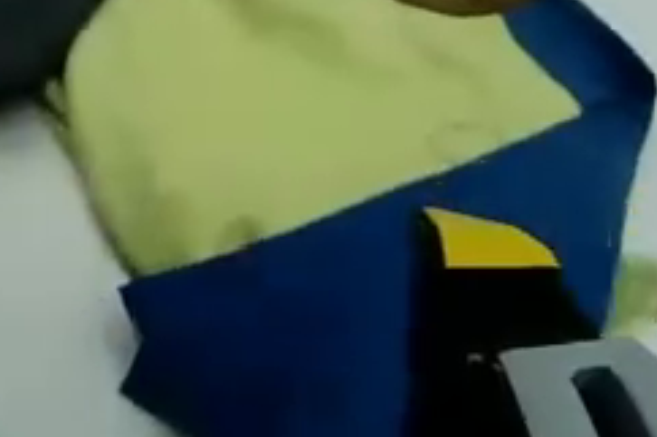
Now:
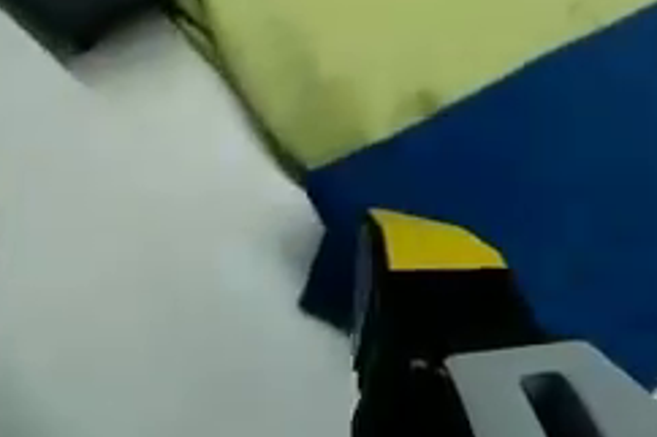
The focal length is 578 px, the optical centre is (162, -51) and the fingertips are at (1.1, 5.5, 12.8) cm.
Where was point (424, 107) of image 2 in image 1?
[246, 235]
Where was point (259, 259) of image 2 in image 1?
[88, 346]
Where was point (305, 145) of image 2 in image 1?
[140, 252]
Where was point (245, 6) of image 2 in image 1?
[102, 109]
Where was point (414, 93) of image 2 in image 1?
[236, 219]
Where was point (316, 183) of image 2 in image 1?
[134, 294]
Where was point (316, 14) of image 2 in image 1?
[169, 123]
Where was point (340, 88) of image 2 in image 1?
[174, 203]
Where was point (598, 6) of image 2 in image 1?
[459, 140]
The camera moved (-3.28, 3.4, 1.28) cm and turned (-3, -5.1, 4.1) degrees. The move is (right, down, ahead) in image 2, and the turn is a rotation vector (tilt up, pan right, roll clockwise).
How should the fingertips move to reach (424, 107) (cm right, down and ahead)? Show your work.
Match in image 1: (246, 235)
Lens distortion: too large to triangulate
Estimated depth ~ 17.1 cm
Right of the camera ~ 8.6 cm
Down from the camera ~ 5.2 cm
From the fingertips = (right, down, depth) - fingertips = (8.6, 5.2, 17.1) - (1.1, 5.5, 12.8) = (7.5, -0.3, 4.3) cm
Between the fingers? no
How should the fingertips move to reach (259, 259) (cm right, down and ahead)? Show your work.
Match in image 1: (88, 346)
Lens distortion: too large to triangulate
Estimated depth ~ 16.9 cm
Right of the camera ~ 3.2 cm
Down from the camera ~ 10.2 cm
From the fingertips = (right, down, depth) - fingertips = (3.2, 10.2, 16.9) - (1.1, 5.5, 12.8) = (2.1, 4.7, 4.1) cm
Between the fingers? no
